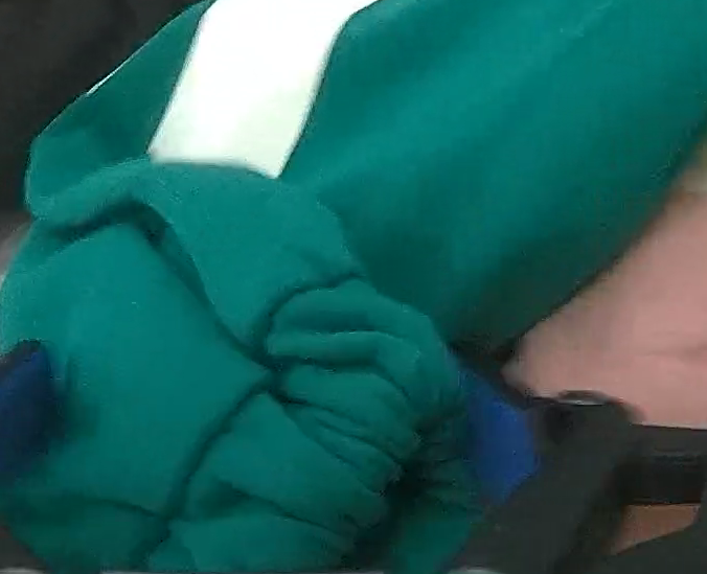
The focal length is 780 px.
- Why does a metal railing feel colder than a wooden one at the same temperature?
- Metal conducts heat away from your hand faster than wood does.
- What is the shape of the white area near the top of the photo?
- It is a wide, slanted band.
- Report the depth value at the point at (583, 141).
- Approximately 13.8 centimeters
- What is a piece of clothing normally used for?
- Covering the body and keeping warm.
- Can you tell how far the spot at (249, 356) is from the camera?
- Approximately 12.4 centimeters
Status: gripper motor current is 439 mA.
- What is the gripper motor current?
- The gripper motor current is 439 mA.
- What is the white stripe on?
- The white stripe is on the green fabric.
